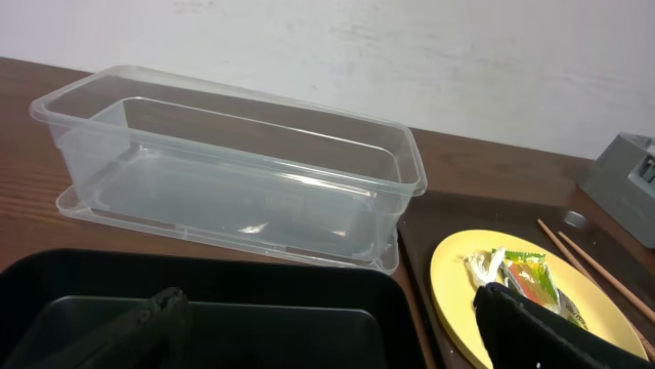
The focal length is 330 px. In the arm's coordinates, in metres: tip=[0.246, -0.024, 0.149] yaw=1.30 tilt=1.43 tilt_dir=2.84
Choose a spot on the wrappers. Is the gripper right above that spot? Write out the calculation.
Wrappers: at (522, 277)
Where the gripper would land: below the picture
Error right in the picture ≈ 0.230 m
Error up in the picture ≈ 0.163 m
Picture right, in the arm's axes = (cos(yaw), sin(yaw)) = (cos(1.30), sin(1.30)) = (0.267, 0.964)
Picture up, in the arm's axes = (-sin(yaw), cos(yaw)) = (-0.964, 0.267)
Move = error right × picture right + error up × picture up = 0.230 × (0.267, 0.964) + 0.163 × (-0.964, 0.267) = (-0.096, 0.265) m
Target = tip + move = (0.246, -0.024) + (-0.096, 0.265) = (0.150, 0.241) m
Distance to move = √((-0.096)² + 0.265²) = 0.282 m
Lined up (within 0.02 m)? 0.282 ≥ 0.02, so no
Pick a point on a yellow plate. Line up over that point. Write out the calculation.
Yellow plate: at (462, 297)
Where the gripper would land: below the picture
Error right in the picture ≈ 0.160 m
Error up in the picture ≈ 0.136 m
Picture right, in the arm's axes = (cos(yaw), sin(yaw)) = (cos(1.30), sin(1.30)) = (0.267, 0.964)
Picture up, in the arm's axes = (-sin(yaw), cos(yaw)) = (-0.964, 0.267)
Move = error right × picture right + error up × picture up = 0.160 × (0.267, 0.964) + 0.136 × (-0.964, 0.267) = (-0.088, 0.191) m
Target = tip + move = (0.246, -0.024) + (-0.088, 0.191) = (0.158, 0.167) m
Distance to move = √((-0.088)² + 0.191²) = 0.210 m
Lined up before moving (within 0.02 m)? 0.210 ≥ 0.02, so no
